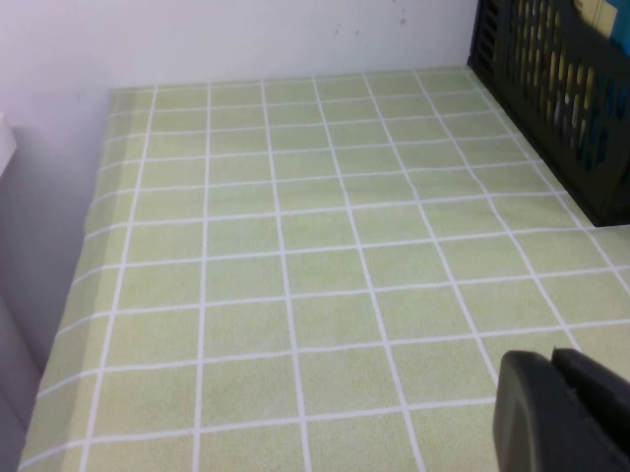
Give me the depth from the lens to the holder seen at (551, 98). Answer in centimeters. 43.4 cm or so.
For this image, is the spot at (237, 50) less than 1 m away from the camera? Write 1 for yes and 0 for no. 1
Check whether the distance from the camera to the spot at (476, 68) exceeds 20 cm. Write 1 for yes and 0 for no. 1
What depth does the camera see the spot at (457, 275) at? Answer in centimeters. I'd say 35.8 cm.
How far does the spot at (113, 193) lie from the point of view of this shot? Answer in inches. Looks like 16.5 in.
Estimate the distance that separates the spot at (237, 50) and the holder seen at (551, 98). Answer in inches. Roughly 10.7 in in a straight line.
